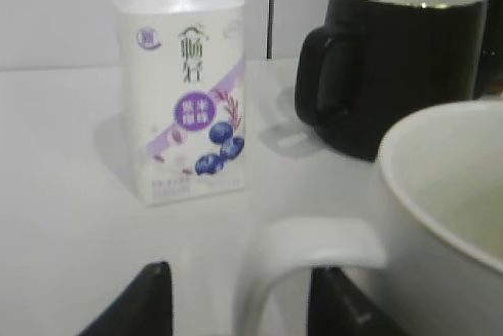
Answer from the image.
### Find the small white yogurt bottle. Give the pixel, then the depth in cm.
(185, 87), 22 cm

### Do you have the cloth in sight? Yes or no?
no

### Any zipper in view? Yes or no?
no

